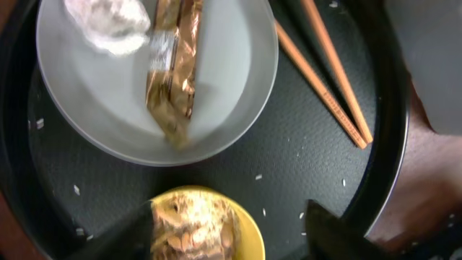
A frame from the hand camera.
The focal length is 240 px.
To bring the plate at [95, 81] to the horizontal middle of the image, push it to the right.
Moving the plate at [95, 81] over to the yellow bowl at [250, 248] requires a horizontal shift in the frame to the right.
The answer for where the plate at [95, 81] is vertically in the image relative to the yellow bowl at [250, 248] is up.
